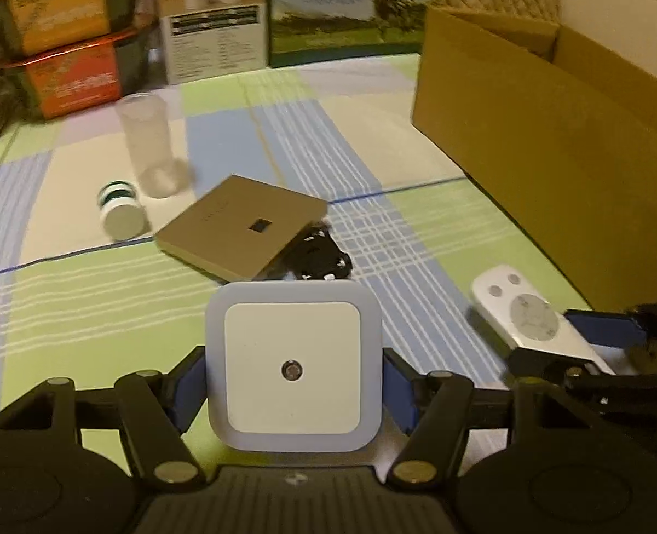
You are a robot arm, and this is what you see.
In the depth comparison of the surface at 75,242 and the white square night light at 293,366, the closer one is the white square night light at 293,366.
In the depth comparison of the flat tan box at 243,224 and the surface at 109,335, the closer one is the surface at 109,335.
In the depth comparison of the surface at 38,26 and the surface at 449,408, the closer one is the surface at 449,408.
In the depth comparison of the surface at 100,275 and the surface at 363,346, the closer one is the surface at 363,346.
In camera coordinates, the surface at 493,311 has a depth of 211 mm.
